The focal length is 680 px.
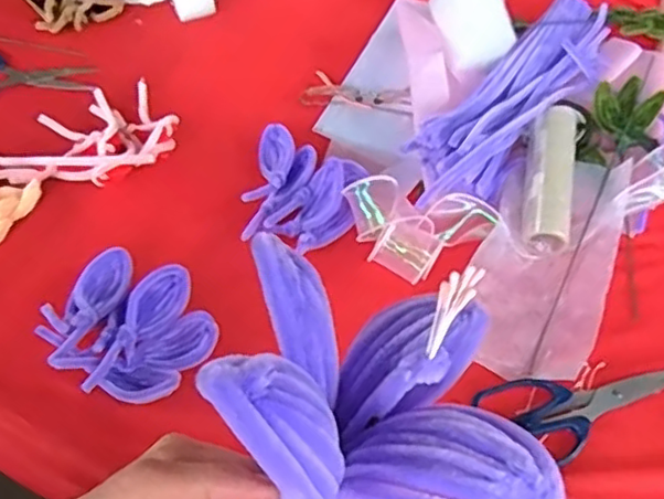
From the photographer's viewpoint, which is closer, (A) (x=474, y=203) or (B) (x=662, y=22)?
(A) (x=474, y=203)

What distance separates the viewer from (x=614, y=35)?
739 mm

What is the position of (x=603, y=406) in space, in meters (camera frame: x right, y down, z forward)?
(0.195, 0.115, 0.496)

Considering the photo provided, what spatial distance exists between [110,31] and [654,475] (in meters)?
0.697

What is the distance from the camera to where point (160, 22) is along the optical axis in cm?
80.6

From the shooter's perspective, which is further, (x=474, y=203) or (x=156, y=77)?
(x=156, y=77)

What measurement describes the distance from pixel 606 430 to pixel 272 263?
14.86 inches

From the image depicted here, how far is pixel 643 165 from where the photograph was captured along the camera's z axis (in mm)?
631

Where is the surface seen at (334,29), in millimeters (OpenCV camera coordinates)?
(1, -246, 810)

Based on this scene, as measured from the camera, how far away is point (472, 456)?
0.170 meters

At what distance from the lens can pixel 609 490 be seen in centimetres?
45.9

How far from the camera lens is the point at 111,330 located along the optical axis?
494 millimetres

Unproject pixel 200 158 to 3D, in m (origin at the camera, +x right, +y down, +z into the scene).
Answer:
(-0.126, -0.083, 0.653)

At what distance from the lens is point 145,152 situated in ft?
1.966

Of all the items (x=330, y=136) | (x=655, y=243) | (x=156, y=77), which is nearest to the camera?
(x=655, y=243)

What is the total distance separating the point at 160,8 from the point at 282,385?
0.760 metres

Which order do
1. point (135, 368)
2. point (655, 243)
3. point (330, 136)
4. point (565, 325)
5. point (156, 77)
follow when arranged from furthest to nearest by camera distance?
point (156, 77), point (330, 136), point (655, 243), point (565, 325), point (135, 368)

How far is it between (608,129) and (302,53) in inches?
13.32

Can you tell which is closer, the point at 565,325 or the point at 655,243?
the point at 565,325

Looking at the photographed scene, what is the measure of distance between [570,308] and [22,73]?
1.945 feet

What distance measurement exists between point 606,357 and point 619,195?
0.499 feet

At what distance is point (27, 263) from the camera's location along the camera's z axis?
56.2 cm

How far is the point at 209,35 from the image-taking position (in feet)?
2.612
